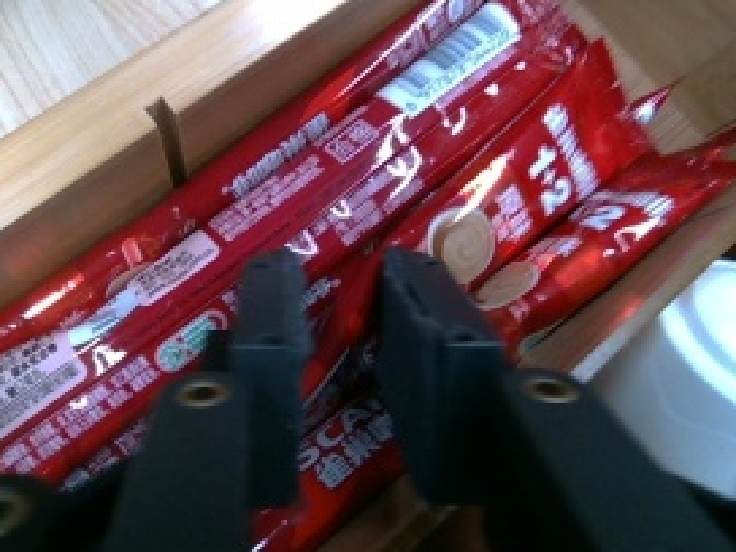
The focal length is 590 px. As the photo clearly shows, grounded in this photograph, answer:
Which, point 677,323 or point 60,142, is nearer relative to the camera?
point 60,142

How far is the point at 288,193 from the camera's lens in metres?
0.105

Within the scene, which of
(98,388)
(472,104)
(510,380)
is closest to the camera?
(510,380)

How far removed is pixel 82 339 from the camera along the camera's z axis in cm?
9.3

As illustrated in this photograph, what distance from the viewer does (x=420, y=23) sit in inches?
4.61

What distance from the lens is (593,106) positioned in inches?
4.81

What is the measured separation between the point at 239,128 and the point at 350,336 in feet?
0.151

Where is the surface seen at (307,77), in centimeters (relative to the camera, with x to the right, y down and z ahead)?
(-1.2, -3.7, 10.9)

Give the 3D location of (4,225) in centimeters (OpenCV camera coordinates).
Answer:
(-5.1, -0.7, 7.6)

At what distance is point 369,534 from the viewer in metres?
0.084

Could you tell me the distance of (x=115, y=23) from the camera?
16.0 cm

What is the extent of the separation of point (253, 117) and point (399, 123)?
0.028 metres

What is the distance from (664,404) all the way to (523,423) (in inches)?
2.12

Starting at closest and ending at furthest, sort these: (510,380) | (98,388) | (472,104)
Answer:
(510,380), (98,388), (472,104)

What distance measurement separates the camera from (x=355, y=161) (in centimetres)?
10.9

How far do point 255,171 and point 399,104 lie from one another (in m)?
0.030

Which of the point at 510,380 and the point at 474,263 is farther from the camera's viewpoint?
the point at 474,263

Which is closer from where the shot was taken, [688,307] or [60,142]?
[60,142]

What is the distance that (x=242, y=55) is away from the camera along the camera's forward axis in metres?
0.089

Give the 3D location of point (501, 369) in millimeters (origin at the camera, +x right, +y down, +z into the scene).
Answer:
(15, 11, 70)

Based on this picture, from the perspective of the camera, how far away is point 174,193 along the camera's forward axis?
0.346ft
